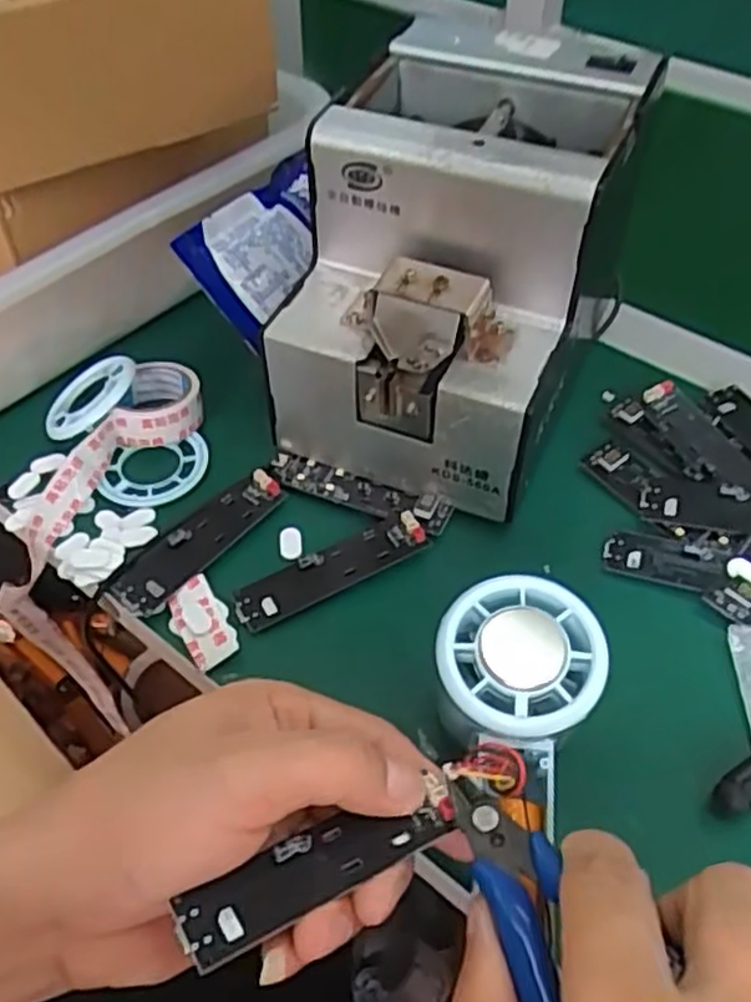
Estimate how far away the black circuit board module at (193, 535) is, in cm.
39.5
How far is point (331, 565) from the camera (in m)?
0.38
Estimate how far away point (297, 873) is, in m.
0.25
